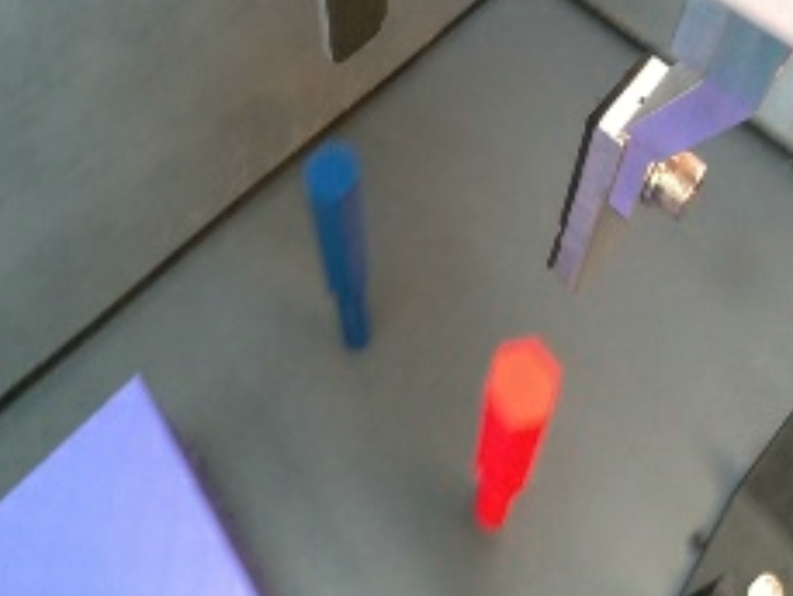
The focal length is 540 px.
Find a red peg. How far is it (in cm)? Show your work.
Pixel: (524, 382)
Edge pixels: (482, 426), (539, 440)
Apparent span = √((539 − 482)² + (440 − 426)²) = 59 px
True span ≈ 1.9 cm
Depth = focal length × true span / apparent span = 540 × 1.9 / 59 = 17.4 cm
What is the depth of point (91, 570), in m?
0.191
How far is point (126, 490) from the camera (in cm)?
20.3
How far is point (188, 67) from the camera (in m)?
0.308
